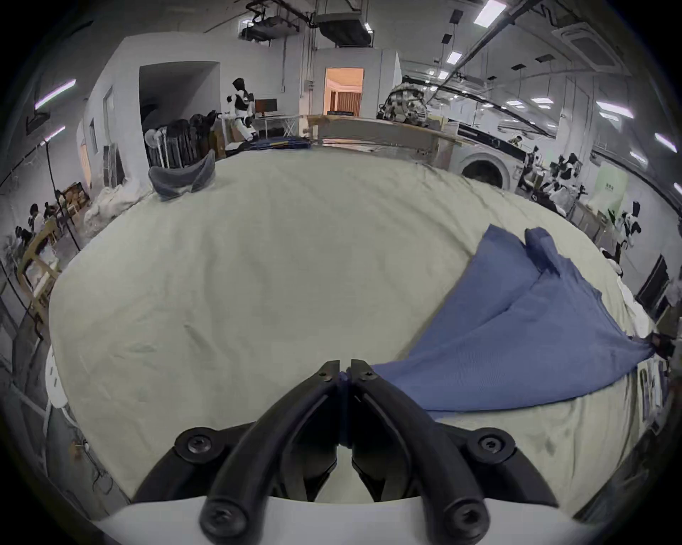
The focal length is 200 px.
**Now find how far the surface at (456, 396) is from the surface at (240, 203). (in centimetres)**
40.9cm

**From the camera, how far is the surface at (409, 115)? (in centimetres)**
89.5cm

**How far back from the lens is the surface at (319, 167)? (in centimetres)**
52.0cm

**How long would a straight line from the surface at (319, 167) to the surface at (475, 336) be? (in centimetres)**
54.5cm

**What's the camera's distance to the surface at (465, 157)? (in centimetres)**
108.2cm

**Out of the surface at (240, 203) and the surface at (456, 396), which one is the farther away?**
the surface at (240, 203)

